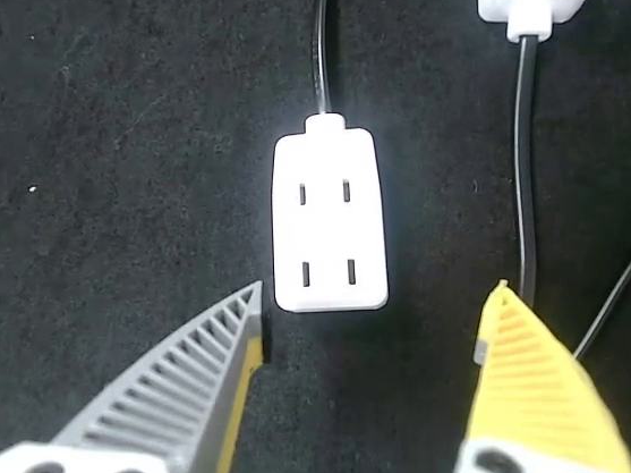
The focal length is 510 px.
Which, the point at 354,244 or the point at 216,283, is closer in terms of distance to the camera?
the point at 354,244

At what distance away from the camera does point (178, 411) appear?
86 millimetres

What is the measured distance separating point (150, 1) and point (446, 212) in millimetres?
118

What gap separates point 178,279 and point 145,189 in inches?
1.19

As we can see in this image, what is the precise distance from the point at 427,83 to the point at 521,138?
3.2 cm

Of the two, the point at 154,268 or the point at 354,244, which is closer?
the point at 354,244

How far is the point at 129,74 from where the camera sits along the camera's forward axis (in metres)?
0.165

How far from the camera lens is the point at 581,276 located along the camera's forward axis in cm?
14.5

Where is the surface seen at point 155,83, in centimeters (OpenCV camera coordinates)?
(-5.2, -5.0, 16.4)

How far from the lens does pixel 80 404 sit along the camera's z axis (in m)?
0.154

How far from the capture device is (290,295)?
0.133m

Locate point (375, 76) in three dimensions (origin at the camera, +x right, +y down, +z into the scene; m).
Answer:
(0.018, -0.049, 0.158)

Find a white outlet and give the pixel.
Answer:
(330,221)

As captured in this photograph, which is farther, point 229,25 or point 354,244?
point 229,25

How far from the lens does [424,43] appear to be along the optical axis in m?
0.157

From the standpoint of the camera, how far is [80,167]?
0.534 ft

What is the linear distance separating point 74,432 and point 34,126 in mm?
123

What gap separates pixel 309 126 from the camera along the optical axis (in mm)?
148
